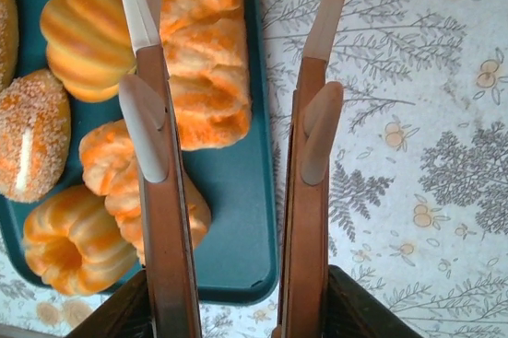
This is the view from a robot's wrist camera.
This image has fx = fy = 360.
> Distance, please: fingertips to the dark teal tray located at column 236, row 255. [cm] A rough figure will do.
about 20 cm
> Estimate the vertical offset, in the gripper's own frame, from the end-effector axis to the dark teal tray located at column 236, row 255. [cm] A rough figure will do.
12 cm down
